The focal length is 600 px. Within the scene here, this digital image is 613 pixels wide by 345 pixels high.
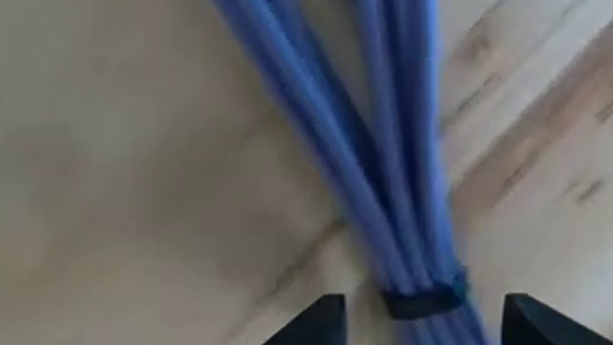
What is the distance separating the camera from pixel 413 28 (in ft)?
0.34

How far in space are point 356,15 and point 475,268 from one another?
0.173 feet

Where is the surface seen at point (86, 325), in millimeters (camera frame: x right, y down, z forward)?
(-38, 27, 109)

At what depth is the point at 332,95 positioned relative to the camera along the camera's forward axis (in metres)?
0.10

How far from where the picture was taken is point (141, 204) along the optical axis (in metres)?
0.11

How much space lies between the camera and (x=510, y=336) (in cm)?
9.6

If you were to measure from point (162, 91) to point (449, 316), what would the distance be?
0.07 metres

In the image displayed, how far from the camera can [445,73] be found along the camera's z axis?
10.8 cm

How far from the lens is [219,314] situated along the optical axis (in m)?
0.11

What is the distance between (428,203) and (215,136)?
0.129 feet

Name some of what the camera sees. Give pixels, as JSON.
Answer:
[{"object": "black tie", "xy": [425, 297]}]

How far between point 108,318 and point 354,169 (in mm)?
51

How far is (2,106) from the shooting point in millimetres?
101

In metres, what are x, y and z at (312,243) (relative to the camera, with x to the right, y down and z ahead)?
(0.001, 0.013, 0.111)

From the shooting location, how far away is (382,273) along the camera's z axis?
111 millimetres
